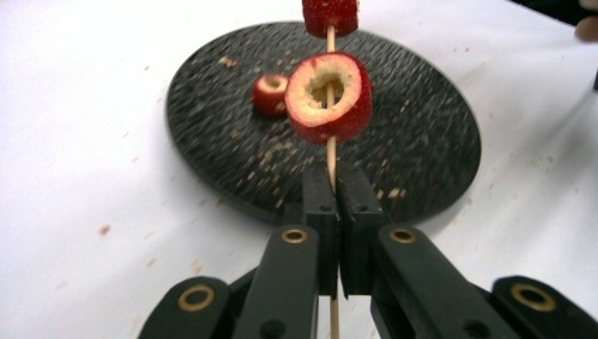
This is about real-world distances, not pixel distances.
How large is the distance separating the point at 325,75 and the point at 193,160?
101 millimetres

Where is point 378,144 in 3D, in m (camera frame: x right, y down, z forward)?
(0.053, -0.017, 0.206)

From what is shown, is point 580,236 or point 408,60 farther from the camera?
point 408,60

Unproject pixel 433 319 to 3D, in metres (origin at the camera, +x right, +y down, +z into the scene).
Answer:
(0.020, 0.022, 0.045)

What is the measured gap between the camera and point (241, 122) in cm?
20.2

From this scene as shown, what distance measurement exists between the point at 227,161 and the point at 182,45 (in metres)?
0.157

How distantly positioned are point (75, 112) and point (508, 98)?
0.351 metres

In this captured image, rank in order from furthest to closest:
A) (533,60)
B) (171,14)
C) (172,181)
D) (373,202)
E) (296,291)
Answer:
(533,60)
(171,14)
(172,181)
(373,202)
(296,291)

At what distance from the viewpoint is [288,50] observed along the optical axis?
25.8 centimetres

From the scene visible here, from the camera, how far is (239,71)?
23.3 centimetres

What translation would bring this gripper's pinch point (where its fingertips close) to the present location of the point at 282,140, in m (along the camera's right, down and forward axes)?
(-0.020, -0.026, 0.085)

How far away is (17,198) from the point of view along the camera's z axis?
0.163 m

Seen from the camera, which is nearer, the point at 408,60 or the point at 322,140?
the point at 322,140

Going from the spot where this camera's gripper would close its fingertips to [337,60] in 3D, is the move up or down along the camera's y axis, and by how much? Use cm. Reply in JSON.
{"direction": "up", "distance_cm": 3.8}

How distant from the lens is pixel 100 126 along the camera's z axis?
20.1cm

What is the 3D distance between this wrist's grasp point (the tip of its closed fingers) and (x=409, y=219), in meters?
0.066

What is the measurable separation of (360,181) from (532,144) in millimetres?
229

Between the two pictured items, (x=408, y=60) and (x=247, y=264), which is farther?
(x=408, y=60)

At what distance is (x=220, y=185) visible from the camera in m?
0.155

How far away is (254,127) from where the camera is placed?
0.202 m

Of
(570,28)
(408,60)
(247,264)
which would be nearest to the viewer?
(247,264)

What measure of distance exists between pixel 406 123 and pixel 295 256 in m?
0.184

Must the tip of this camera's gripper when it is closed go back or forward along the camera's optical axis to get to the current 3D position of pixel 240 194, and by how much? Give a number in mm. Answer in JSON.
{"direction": "forward", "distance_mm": 41}

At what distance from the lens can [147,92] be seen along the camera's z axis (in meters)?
0.227

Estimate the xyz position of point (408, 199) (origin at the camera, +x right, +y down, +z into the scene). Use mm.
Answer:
(60, 17, 169)

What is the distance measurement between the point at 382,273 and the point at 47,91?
0.261m

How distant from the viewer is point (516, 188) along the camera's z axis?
0.208m
